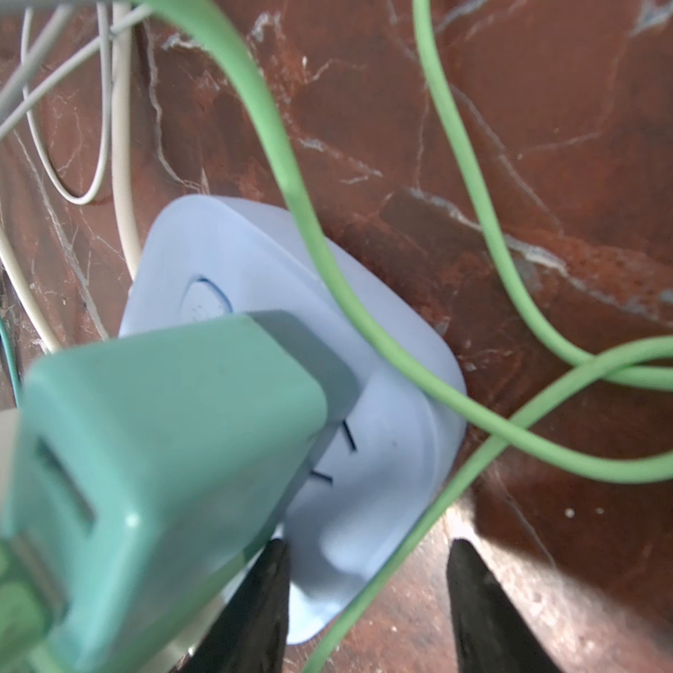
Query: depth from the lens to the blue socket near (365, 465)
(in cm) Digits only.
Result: 8.1
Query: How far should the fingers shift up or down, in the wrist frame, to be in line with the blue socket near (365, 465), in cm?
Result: up: 2.9
